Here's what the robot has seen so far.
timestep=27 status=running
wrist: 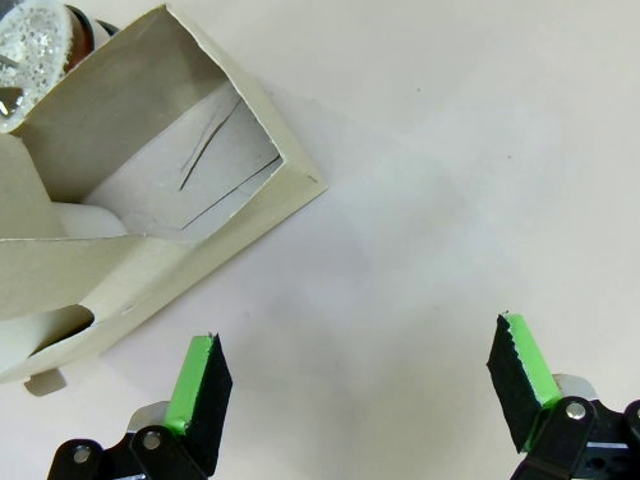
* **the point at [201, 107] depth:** 10.1 inches.
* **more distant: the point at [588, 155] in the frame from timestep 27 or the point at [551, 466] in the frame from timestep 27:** The point at [588, 155] in the frame from timestep 27.
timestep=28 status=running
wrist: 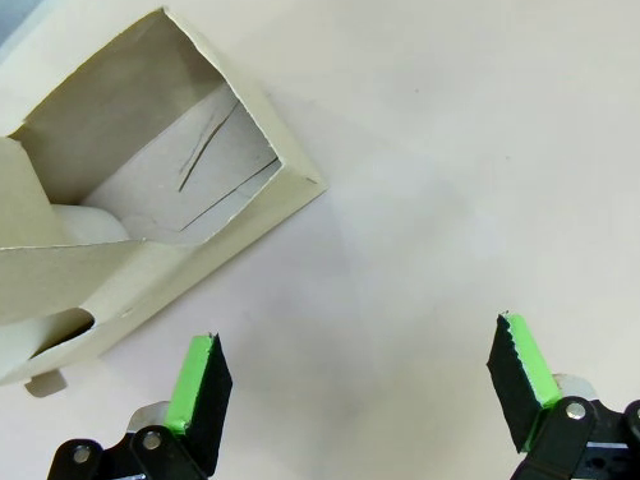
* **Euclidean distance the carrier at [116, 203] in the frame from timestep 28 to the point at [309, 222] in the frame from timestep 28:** 4.8 inches.
